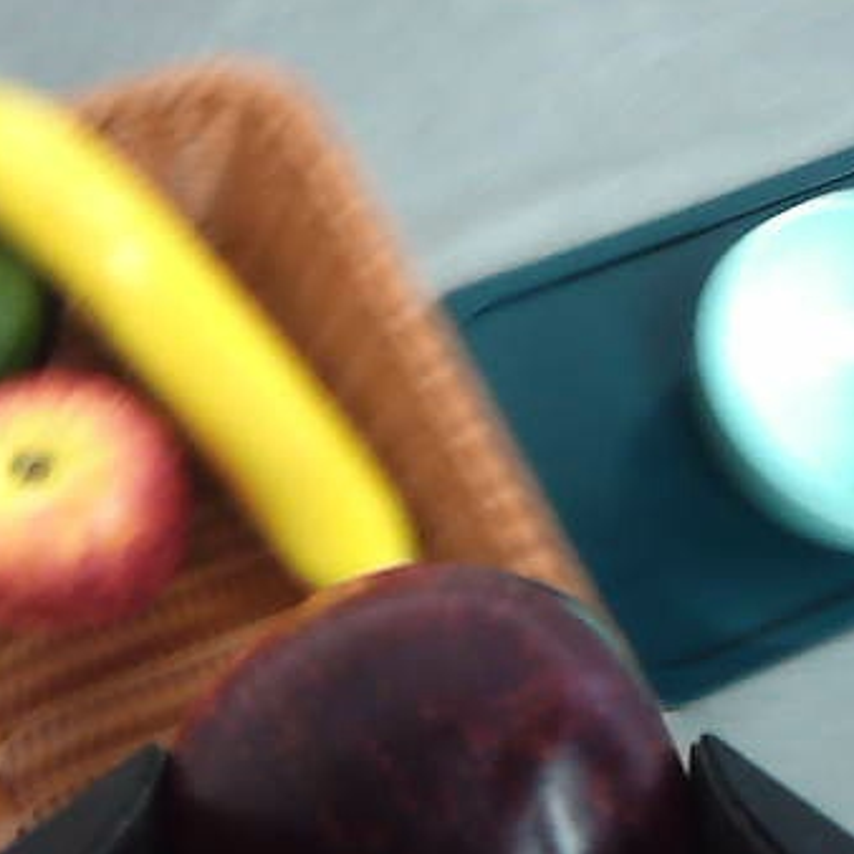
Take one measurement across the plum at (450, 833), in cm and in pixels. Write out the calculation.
Physical size ≈ 5.2 cm
Endpoints: (162, 833), (693, 833)
Apparent size = 693 − 162 = 531 px
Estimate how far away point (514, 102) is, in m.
0.444
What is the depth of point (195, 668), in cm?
33.9
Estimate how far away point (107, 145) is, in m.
0.349
